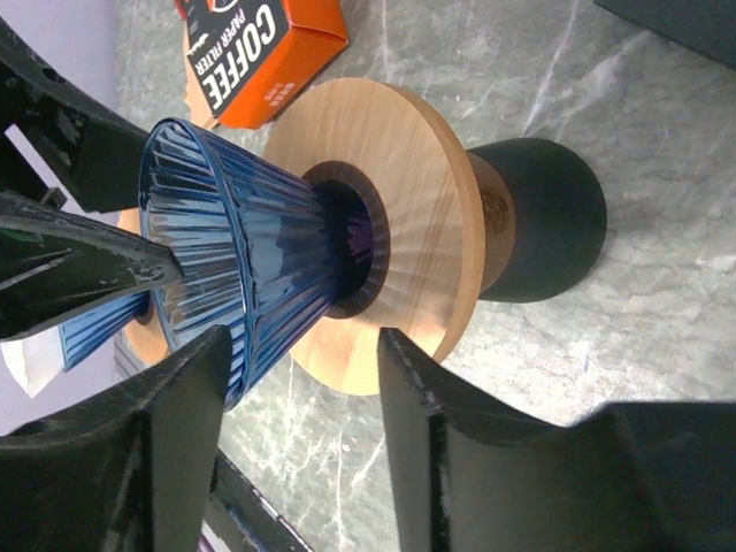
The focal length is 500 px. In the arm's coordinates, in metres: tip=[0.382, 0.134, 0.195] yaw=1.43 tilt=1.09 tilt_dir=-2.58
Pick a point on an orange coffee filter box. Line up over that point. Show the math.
Orange coffee filter box: at (259, 52)
Spot straight below the gripper: (304, 336)
Error right in the picture ≈ -0.222 m
Error up in the picture ≈ 0.157 m
Picture right, in the arm's axes = (cos(yaw), sin(yaw)) = (cos(1.43), sin(1.43)) = (0.140, 0.990)
Picture up, in the arm's axes = (-sin(yaw), cos(yaw)) = (-0.990, 0.140)
Move = error right * picture right + error up * picture up = -0.222 * (0.140, 0.990) + 0.157 * (-0.990, 0.140) = (-0.187, -0.198) m
Target = tip + move = (0.382, 0.134) + (-0.187, -0.198) = (0.195, -0.064) m
Length of the move = sqrt((-0.187)^2 + (-0.198)^2) = 0.272 m
Lined up to begin with (within 0.02 m)? 0.272 >= 0.02, so no
